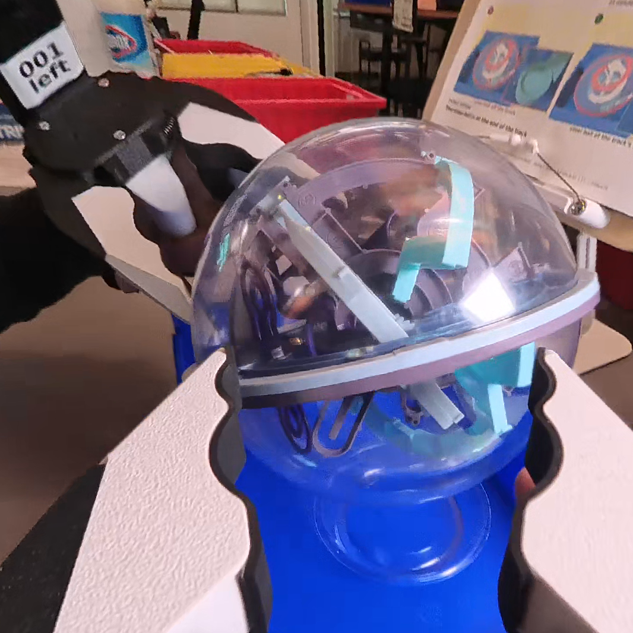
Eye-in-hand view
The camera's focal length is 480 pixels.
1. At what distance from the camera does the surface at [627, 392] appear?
40.0 cm
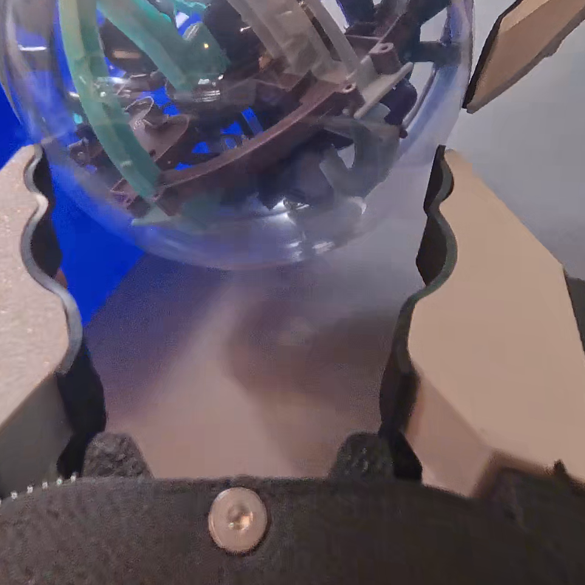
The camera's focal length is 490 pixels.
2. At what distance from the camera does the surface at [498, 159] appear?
26.2 cm
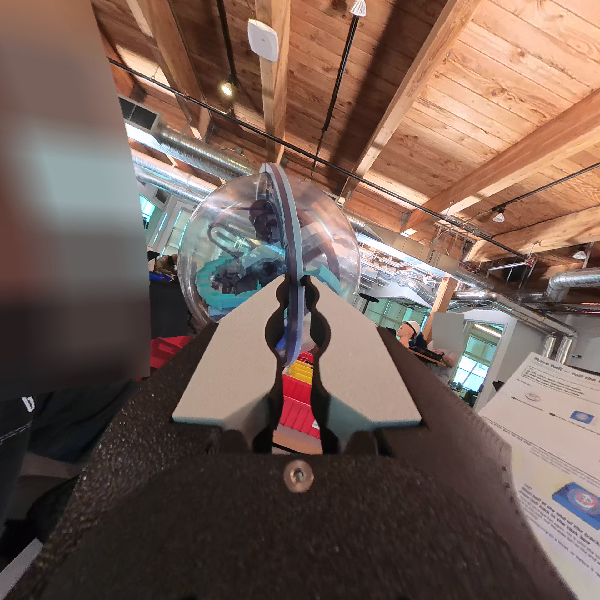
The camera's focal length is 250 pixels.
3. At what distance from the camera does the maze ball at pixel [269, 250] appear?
15.4 cm
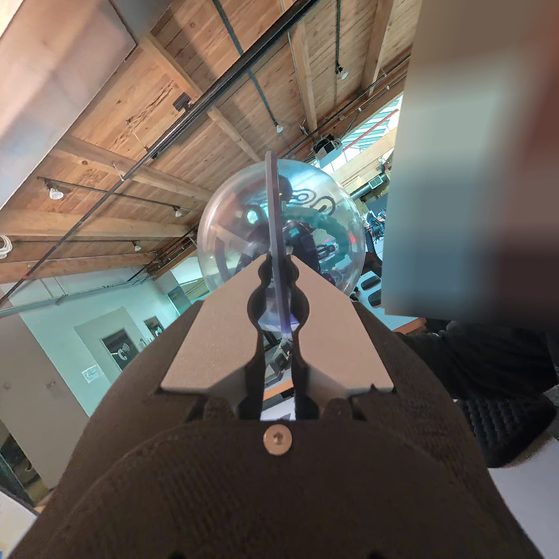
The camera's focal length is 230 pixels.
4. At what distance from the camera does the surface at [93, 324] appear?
464.0 cm
